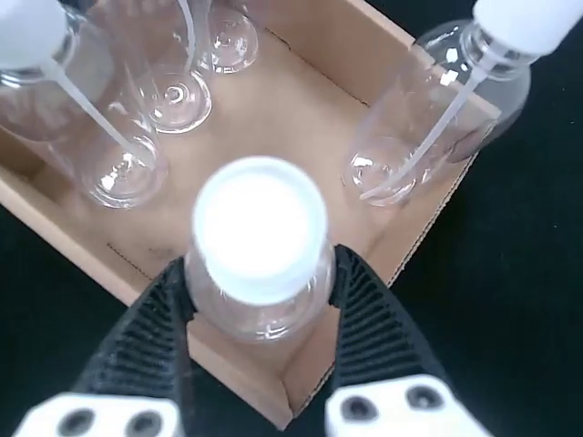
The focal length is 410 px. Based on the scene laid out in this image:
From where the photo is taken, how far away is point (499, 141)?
0.218 m

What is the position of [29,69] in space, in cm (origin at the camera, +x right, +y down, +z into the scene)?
(-6.2, -3.5, 10.1)

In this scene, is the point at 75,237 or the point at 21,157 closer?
the point at 75,237

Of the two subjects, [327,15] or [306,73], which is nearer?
[327,15]

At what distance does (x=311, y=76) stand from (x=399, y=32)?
0.183ft

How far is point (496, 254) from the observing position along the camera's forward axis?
0.668ft

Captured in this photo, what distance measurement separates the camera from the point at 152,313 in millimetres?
103

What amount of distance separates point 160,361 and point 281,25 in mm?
173

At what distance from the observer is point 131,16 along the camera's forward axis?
7.18 inches

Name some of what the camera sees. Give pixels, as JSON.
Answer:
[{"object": "capped clear bottle", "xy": [260, 228]}]

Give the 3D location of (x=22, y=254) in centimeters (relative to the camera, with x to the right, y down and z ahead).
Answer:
(-11.5, 1.8, 18.1)

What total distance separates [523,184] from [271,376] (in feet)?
0.518

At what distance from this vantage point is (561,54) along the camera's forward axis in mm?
236

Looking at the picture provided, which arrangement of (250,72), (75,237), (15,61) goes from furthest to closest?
(250,72)
(75,237)
(15,61)

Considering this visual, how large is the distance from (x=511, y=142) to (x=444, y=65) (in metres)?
0.117

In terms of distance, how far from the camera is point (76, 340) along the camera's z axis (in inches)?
6.92

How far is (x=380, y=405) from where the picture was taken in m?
0.076

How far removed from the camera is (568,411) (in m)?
0.190
